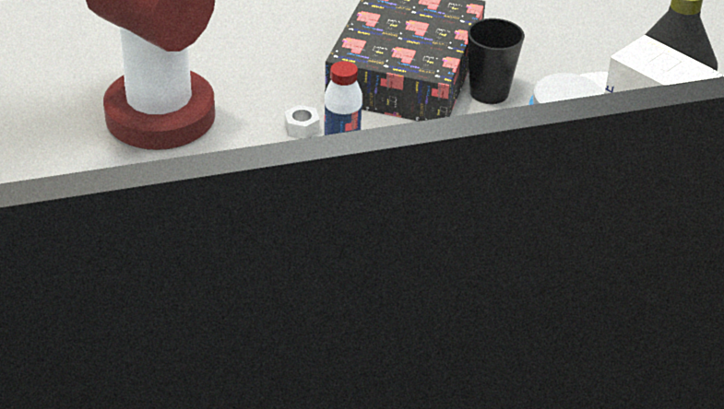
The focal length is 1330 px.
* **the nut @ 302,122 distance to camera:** 5 ft
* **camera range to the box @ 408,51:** 5 ft
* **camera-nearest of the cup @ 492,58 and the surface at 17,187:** the surface at 17,187
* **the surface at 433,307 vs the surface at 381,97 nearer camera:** the surface at 433,307
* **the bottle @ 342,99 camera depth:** 5 ft
